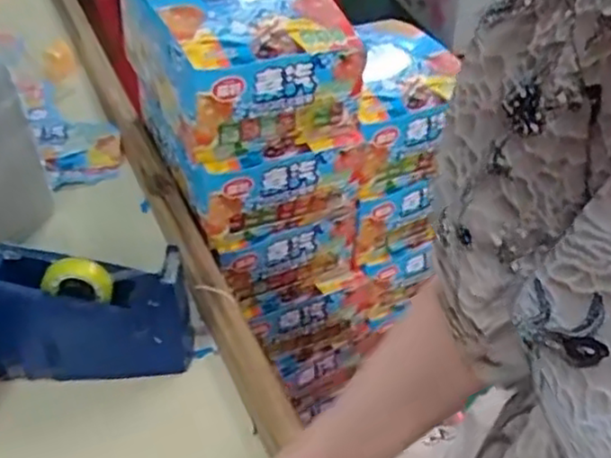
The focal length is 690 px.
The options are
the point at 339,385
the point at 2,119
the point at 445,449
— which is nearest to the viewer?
the point at 445,449

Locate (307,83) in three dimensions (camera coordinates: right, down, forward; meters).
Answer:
(0.002, -0.119, 0.566)

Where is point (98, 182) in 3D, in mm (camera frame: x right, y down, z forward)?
(-197, -44, 661)

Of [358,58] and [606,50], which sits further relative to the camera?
[358,58]

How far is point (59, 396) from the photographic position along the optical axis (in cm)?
48.9

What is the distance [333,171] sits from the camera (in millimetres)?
627

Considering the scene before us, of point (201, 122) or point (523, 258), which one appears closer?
point (523, 258)

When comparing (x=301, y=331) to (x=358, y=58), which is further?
(x=301, y=331)

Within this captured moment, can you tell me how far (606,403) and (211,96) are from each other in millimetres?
383

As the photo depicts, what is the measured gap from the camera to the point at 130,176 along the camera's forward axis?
67.0 cm

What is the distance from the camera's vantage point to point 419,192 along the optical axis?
2.328ft

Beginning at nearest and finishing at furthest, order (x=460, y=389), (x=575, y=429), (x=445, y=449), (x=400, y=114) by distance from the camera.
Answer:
(x=575, y=429) < (x=460, y=389) < (x=445, y=449) < (x=400, y=114)

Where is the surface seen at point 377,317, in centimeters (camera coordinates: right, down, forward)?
(8.4, 10.2, 79.4)

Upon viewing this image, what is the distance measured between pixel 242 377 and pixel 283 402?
0.111 feet

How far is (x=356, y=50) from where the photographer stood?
0.570 meters

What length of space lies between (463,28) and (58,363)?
1764 millimetres

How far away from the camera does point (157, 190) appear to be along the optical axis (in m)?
0.632

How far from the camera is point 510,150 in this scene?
24.6 centimetres

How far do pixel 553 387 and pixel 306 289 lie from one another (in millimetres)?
471

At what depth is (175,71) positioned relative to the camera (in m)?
0.554

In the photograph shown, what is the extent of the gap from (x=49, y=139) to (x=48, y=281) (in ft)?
0.904

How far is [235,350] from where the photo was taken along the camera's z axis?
49.5 cm
